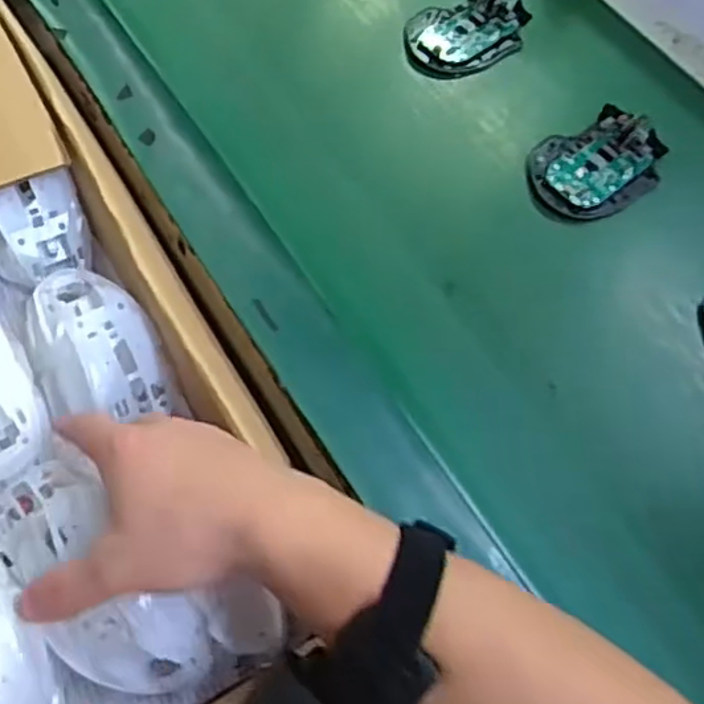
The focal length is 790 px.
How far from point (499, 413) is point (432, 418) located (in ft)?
0.16

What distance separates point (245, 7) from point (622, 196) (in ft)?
1.10

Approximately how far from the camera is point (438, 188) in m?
0.58

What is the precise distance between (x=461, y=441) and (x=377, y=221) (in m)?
0.16

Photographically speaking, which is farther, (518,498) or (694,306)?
(694,306)

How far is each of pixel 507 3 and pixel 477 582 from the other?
510 mm

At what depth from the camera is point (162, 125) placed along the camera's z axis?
1.804 ft

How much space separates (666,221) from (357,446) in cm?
30.0

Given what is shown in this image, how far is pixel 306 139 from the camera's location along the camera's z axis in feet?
1.93

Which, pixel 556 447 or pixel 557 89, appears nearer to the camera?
pixel 556 447

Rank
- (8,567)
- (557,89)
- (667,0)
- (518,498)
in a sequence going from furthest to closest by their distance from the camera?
1. (667,0)
2. (557,89)
3. (518,498)
4. (8,567)

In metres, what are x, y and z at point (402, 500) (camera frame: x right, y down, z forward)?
(0.026, 0.082, 0.466)

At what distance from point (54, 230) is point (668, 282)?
0.42m

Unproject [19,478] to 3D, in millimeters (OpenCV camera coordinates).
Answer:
(-192, 72, 443)

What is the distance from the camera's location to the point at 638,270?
58.6cm

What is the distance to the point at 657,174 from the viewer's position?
0.61 m

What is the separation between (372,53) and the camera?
63.4cm

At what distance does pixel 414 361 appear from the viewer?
0.50 meters

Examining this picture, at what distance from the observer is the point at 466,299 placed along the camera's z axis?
544mm

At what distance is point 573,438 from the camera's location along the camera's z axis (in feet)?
1.74

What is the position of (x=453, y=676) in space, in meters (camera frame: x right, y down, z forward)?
(0.034, 0.116, 0.311)

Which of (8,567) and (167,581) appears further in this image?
(8,567)

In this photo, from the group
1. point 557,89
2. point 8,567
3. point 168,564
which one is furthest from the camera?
point 557,89
